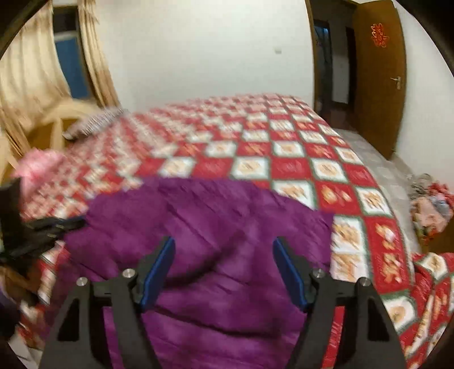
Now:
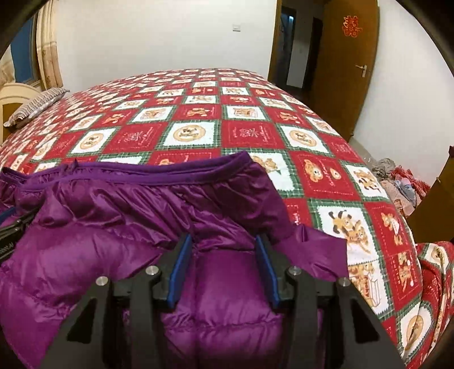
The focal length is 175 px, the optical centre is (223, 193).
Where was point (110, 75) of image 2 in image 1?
[164, 95]
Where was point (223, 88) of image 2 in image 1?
[272, 122]
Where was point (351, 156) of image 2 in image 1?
[365, 181]
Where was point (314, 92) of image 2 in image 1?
[357, 108]
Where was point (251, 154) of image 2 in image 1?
[289, 184]
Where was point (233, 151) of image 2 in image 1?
[278, 182]
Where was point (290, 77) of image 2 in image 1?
[335, 93]
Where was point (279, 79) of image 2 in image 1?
[324, 95]
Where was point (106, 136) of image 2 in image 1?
[188, 165]
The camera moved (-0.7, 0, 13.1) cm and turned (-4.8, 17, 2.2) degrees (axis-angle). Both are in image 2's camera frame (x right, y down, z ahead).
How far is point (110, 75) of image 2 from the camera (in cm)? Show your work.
In image 1: (164, 95)
Lens distortion: too large to triangulate
Depth by eye ≈ 120.8 cm
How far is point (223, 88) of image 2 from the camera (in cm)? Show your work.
In image 1: (272, 122)
Lens distortion: too large to triangulate
Depth by eye ≈ 43.8 cm
